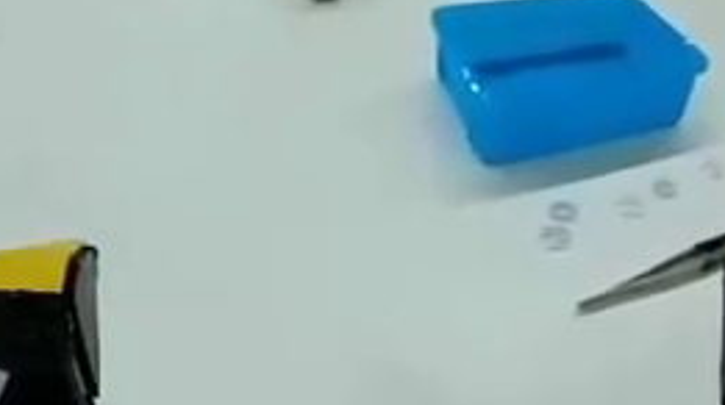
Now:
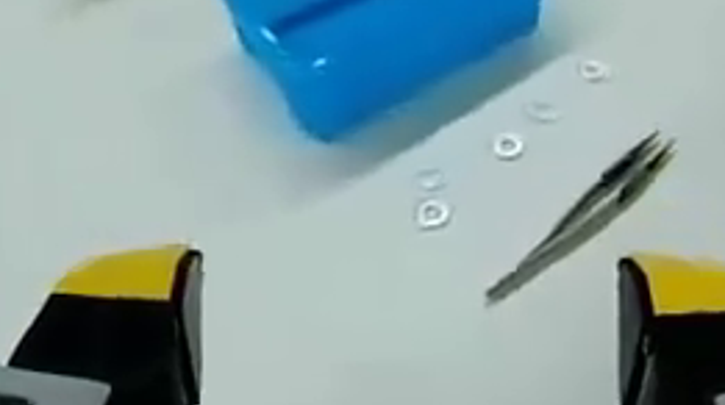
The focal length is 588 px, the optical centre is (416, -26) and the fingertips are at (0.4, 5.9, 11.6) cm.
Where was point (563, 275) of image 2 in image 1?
[643, 310]
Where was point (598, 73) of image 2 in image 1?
[719, 170]
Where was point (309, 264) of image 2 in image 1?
[450, 255]
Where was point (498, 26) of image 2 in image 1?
[648, 114]
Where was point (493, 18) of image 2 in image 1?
[646, 106]
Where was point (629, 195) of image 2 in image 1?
[711, 267]
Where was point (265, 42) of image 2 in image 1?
[461, 80]
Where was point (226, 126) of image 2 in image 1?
[410, 137]
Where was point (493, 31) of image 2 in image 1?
[643, 117]
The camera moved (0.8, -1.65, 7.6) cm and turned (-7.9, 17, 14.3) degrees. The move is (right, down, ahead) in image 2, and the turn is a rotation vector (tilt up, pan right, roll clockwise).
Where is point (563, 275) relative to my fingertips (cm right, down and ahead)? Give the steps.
Match in image 1: (643, 310)
Lens distortion: too large to triangulate
Depth by eye ≈ 21.8 cm
Right of the camera ≈ 6.1 cm
Down from the camera ≈ 12.6 cm
From the fingertips = (right, down, depth) − fingertips = (6.1, 12.6, 21.8) − (0.4, 5.9, 11.6) = (5.7, 6.7, 10.2) cm
Between the fingers? no
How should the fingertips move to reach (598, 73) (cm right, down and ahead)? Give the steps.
Match in image 1: (719, 170)
Lens distortion: too large to triangulate
Depth by eye ≈ 31.8 cm
Right of the camera ≈ 10.3 cm
Down from the camera ≈ 5.6 cm
From the fingertips = (right, down, depth) − fingertips = (10.3, 5.6, 31.8) − (0.4, 5.9, 11.6) = (9.9, -0.3, 20.2) cm
Between the fingers? no
